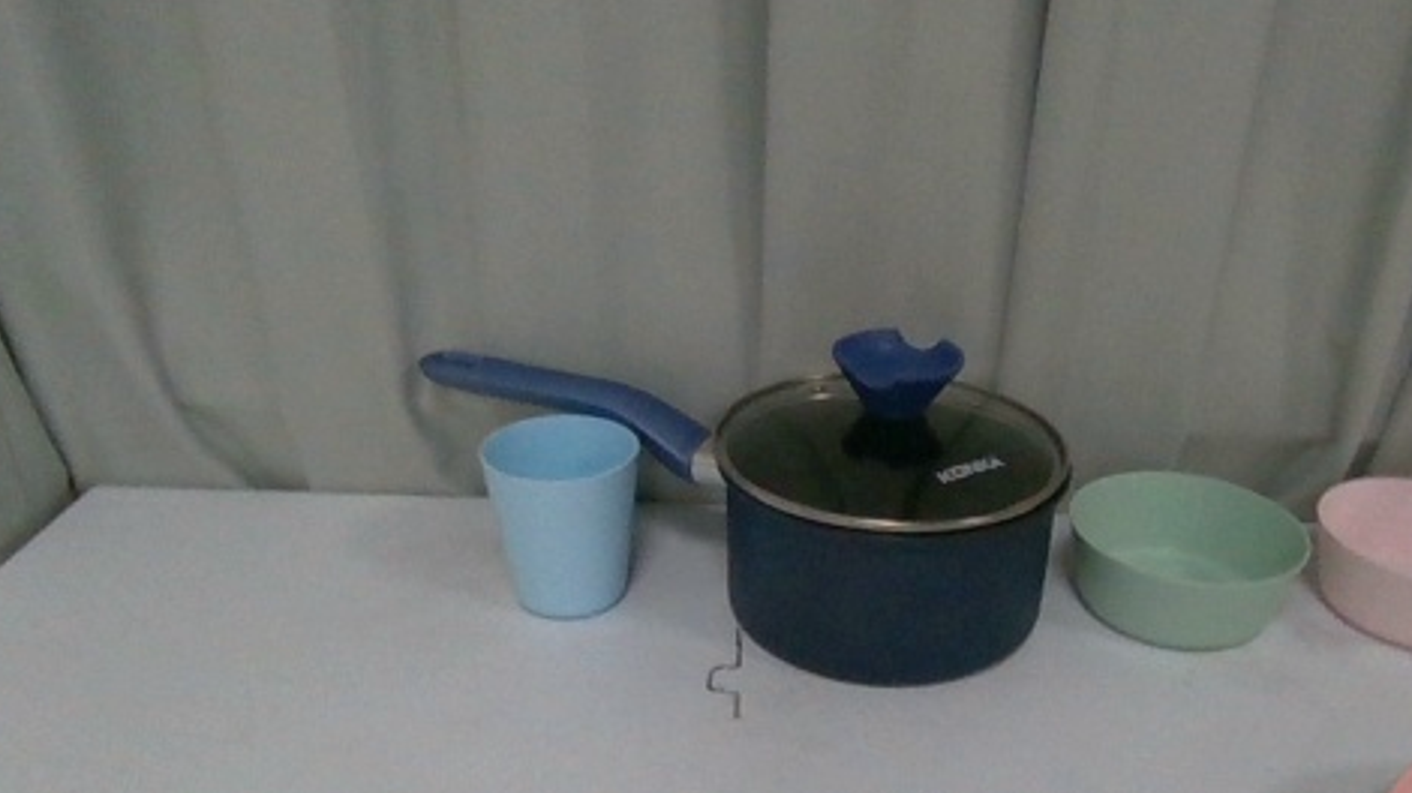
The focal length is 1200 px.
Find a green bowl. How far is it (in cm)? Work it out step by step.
Location: (1188, 593)
Endpoints: (1074, 560), (1305, 560)
Size in the image = 1305 - 1074 = 231 px
Physical size ≈ 11.4 cm
Depth = focal length * physical size / size in the image = 1200 * 11.4 / 231 = 59.2 cm
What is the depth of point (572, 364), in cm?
63.7
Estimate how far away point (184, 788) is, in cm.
49.8
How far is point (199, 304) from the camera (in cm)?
62.8
